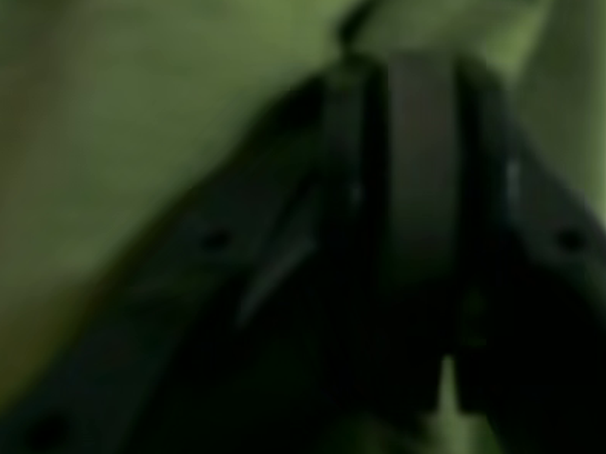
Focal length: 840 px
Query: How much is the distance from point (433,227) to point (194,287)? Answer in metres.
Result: My estimate is 0.029 metres.
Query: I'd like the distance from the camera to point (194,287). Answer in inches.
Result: Maybe 3.2 inches.
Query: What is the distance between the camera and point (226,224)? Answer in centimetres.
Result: Somewhere near 8.9 centimetres.
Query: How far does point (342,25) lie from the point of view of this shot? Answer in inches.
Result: I'd estimate 5.1 inches.
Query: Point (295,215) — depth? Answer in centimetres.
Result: Looks like 9.1 centimetres.
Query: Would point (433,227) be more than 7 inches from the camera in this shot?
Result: No.
